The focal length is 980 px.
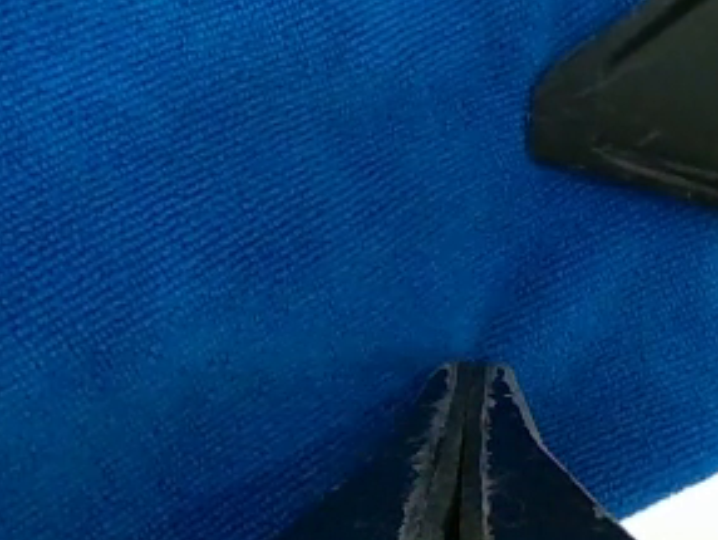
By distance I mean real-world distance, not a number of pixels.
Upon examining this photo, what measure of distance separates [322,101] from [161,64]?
0.02m

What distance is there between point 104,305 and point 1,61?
30mm

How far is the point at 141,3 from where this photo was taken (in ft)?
0.41

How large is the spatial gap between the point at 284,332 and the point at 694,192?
0.06 m

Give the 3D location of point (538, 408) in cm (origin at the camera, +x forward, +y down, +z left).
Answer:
(14.3, 2.0, -2.6)

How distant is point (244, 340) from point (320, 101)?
0.109 ft

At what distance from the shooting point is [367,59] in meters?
0.14

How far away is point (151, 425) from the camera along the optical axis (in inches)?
4.97

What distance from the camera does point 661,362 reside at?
0.14 meters

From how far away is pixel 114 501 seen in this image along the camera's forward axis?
4.92 inches

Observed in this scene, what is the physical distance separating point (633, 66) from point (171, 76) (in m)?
0.06

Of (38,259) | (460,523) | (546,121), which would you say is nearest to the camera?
(460,523)

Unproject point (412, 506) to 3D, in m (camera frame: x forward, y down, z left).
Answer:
(0.093, 0.022, -0.005)

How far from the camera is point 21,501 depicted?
0.12m

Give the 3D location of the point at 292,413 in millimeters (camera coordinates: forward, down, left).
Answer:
(134, 19, 8)

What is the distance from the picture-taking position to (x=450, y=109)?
142 millimetres

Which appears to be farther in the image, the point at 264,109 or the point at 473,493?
the point at 264,109

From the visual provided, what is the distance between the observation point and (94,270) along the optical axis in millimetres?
122

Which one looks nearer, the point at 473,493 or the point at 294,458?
the point at 473,493

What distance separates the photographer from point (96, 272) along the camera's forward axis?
0.12 m

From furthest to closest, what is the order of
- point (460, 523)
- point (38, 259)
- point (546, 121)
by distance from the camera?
point (546, 121), point (38, 259), point (460, 523)

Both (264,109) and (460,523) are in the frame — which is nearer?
(460,523)
